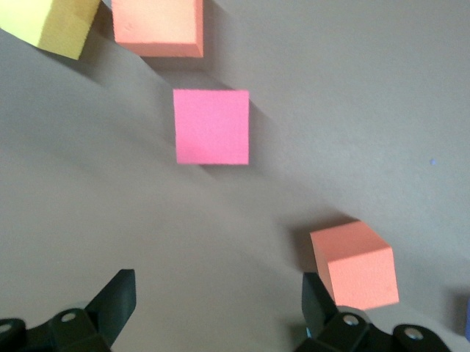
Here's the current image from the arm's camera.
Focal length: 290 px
In a top-to-bottom list of what's in the photo, would the orange block at pixel (355, 259) be placed ahead of the pink block at pixel (211, 117)? Answer in JSON.
Answer: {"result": "no"}
If the arm on the image's left takes whichever of the two is further left, which does it take, the orange block at pixel (355, 259) or the pink block at pixel (211, 117)? Answer in JSON.
Answer: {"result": "the pink block"}
Which of the yellow block at pixel (56, 26) or the pink block at pixel (211, 117) would a wiper moving downward from the image's top border reach sooner? Answer in JSON.
Answer: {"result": "the yellow block"}
If we keep only the pixel columns to the left of the yellow block at pixel (56, 26)'s center, is the pink block at pixel (211, 117)'s center kept? Answer in JSON.
Answer: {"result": "no"}
On a slide of this picture viewed from its reverse side, which way from the yellow block at pixel (56, 26) is the orange block at pixel (355, 259), left or right? Answer in JSON.
Answer: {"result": "left"}
If you index the photo as a matrix with rows counted from the top, does the yellow block at pixel (56, 26) sit in a later row than the orange block at pixel (355, 259)? Answer in JSON.
Answer: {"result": "no"}
